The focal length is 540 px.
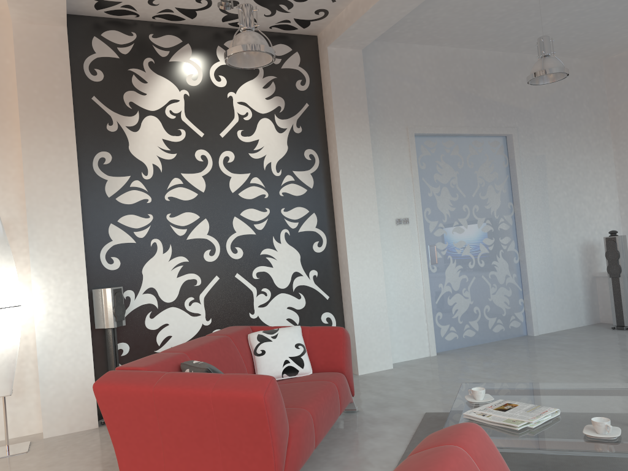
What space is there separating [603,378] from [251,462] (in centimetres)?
329

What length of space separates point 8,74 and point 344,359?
11.7ft

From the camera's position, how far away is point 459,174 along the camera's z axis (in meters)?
6.42

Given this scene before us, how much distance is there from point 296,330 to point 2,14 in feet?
11.7

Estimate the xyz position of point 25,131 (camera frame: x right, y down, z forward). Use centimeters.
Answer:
(-230, -83, 433)

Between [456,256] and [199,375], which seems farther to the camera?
[456,256]

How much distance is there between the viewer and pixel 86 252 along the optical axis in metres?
4.64

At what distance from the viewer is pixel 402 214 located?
5.95 metres

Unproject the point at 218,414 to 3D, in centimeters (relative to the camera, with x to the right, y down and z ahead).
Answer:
(-44, 83, 251)

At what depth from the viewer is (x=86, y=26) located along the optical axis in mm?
4762

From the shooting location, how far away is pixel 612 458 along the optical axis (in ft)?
9.44

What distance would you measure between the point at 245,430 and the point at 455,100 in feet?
16.4

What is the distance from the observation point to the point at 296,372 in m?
3.79

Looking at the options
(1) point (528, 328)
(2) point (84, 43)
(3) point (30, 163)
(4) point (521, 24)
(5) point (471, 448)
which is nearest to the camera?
(5) point (471, 448)

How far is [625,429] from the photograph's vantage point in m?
2.51

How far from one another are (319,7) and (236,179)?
177 cm

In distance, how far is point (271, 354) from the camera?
150 inches

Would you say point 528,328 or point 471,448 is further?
point 528,328

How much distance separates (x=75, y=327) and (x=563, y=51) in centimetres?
647

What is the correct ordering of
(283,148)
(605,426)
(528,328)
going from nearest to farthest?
(605,426) → (283,148) → (528,328)

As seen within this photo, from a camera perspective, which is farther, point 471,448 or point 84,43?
point 84,43

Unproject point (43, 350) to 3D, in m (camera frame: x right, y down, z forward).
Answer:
(-2.13, 0.90, 4.27)

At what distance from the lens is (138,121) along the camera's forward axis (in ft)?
16.0
